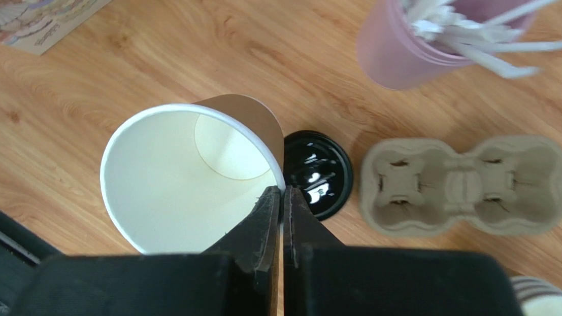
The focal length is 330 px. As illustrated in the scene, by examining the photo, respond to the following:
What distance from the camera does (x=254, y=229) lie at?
93 mm

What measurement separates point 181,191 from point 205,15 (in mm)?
292

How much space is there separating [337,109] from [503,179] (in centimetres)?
21.0

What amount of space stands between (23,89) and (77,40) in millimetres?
96

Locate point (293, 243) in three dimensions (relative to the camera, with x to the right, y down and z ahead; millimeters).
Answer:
(3, 21, 81)

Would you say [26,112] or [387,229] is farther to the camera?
[26,112]

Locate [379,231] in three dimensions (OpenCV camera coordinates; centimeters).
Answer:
(10.4, 7.7, 34.6)

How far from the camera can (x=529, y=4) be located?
0.770 ft

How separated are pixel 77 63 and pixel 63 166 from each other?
5.27 inches

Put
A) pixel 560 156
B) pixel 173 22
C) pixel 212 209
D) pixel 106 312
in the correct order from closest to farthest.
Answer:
pixel 106 312 → pixel 212 209 → pixel 560 156 → pixel 173 22

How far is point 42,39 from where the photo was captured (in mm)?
390

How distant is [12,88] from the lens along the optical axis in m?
0.418

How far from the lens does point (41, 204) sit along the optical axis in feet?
1.398

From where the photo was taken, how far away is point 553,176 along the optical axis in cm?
33.8

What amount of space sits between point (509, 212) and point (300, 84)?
0.275m

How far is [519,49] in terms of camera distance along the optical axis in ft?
0.709

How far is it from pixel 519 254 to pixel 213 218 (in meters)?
0.410

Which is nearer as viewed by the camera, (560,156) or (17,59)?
(560,156)

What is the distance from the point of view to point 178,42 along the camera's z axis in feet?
1.331

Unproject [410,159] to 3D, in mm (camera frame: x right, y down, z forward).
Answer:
(145, 1, 365)

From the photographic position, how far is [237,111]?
5.73 inches

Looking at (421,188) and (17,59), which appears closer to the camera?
(421,188)

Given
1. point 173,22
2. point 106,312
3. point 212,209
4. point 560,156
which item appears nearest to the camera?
point 106,312
